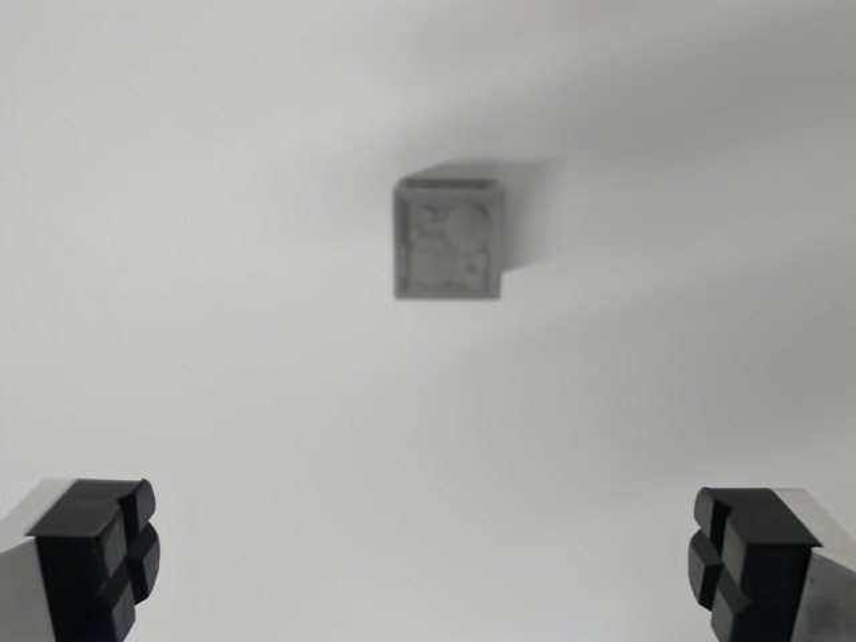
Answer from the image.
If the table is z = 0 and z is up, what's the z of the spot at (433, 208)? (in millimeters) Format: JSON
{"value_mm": 51}
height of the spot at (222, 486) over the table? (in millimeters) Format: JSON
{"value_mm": 0}
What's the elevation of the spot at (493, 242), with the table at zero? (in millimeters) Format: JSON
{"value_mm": 53}
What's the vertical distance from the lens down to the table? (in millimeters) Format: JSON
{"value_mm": 379}
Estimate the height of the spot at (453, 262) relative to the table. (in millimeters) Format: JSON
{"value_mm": 53}
